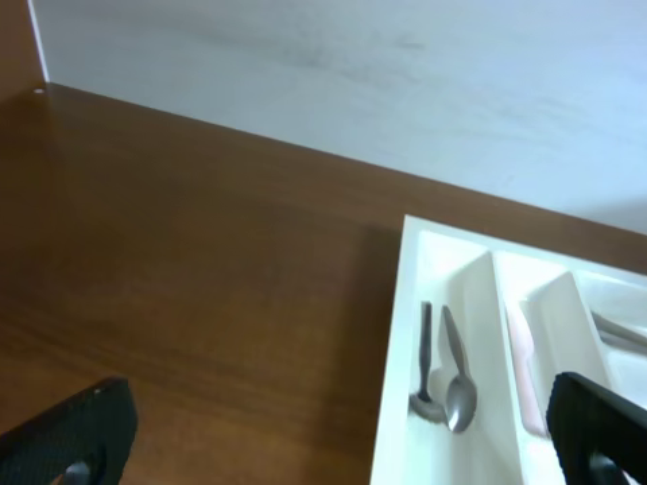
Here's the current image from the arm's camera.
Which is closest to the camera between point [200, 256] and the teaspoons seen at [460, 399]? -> teaspoons seen at [460, 399]
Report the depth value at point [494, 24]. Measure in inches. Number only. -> 19.5
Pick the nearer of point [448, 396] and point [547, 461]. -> point [547, 461]
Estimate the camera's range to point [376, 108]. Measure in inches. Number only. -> 23.0
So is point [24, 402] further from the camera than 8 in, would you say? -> Yes
